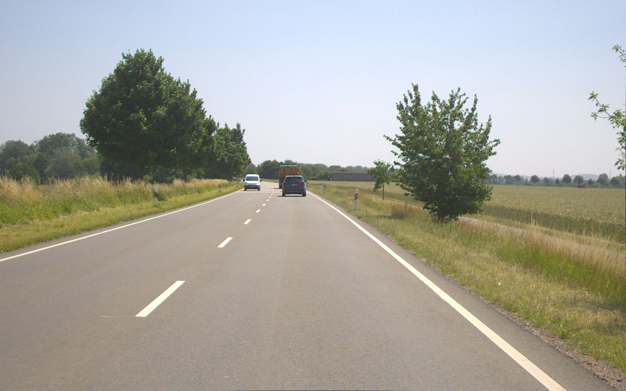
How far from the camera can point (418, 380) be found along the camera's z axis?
27.9 feet

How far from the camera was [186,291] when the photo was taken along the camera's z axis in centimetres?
1500

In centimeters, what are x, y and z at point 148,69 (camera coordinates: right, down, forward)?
(-939, -702, 6453)

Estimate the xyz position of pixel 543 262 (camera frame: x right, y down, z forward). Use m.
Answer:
(4.20, 1.26, 20.16)

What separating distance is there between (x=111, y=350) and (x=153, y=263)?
9.85 metres

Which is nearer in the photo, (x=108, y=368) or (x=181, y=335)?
(x=108, y=368)

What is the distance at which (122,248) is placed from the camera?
23630 mm

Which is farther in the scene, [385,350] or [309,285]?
[309,285]

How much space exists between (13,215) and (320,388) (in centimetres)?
2343

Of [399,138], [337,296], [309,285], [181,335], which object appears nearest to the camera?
[181,335]

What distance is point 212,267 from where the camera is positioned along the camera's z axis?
18.9 meters

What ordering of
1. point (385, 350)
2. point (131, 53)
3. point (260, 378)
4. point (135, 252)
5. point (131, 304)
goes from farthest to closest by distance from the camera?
point (131, 53)
point (135, 252)
point (131, 304)
point (385, 350)
point (260, 378)

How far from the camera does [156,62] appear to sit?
64633 mm

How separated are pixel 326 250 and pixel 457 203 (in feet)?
73.3

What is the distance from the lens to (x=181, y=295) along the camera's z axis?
1445cm

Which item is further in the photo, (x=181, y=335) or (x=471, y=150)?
(x=471, y=150)

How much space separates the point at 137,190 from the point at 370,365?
42696 millimetres

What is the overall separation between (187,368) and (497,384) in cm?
249

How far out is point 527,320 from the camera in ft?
40.9

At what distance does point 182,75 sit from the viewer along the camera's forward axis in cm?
6508

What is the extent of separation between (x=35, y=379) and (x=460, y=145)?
3709cm

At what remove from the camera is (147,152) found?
65.1 meters

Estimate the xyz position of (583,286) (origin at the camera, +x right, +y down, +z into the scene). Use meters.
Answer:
(4.15, 1.44, 17.03)
